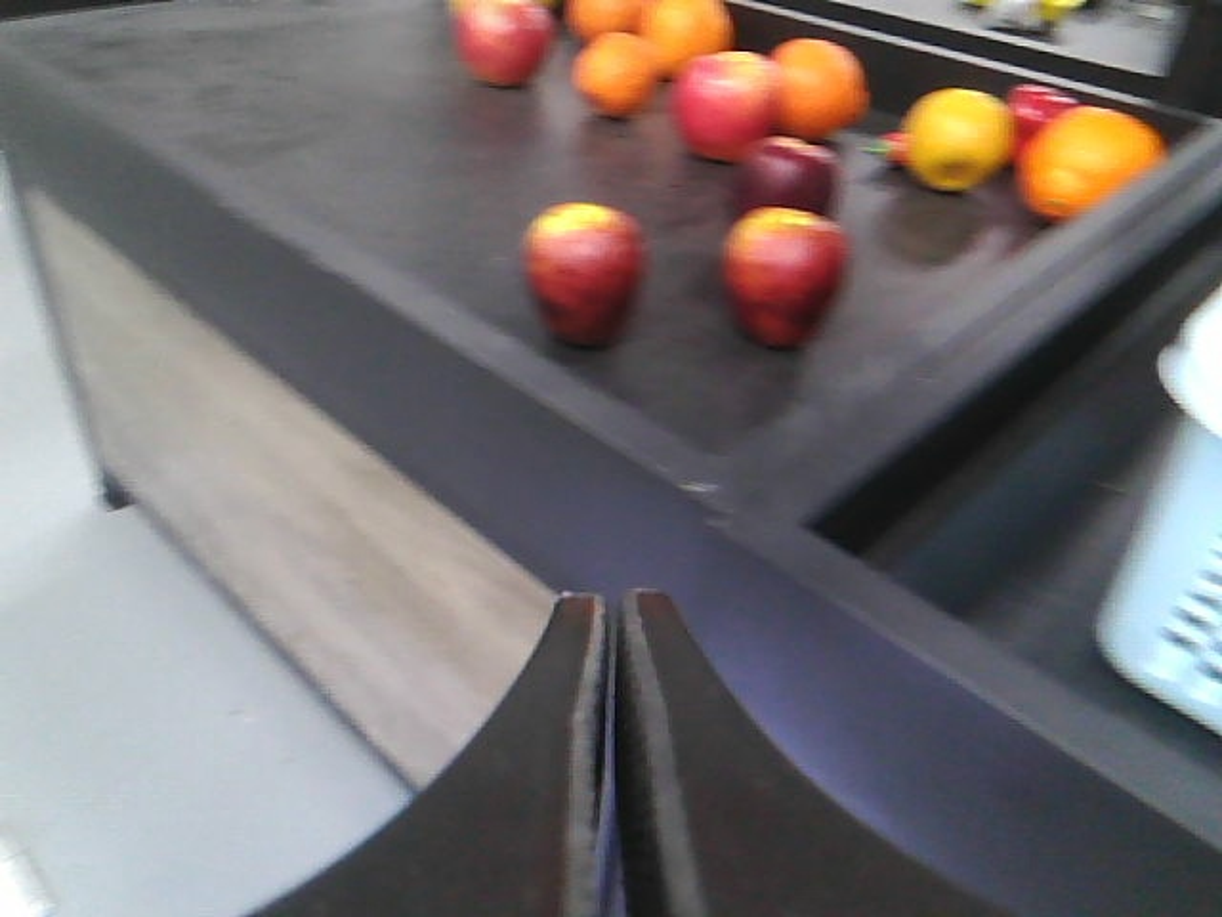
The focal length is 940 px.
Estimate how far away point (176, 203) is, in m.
0.64
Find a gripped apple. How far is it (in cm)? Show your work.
Pixel: (583, 249)
Opposite edges: (584, 203), (584, 346)
Size in the image = 346 - 203 = 143 px
Actual size ≈ 8.8 cm
Distance from the camera = focal length × actual size / size in the image = 940 × 8.8 / 143 = 57.8 cm
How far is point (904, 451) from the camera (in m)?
0.42
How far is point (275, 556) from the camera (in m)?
1.00
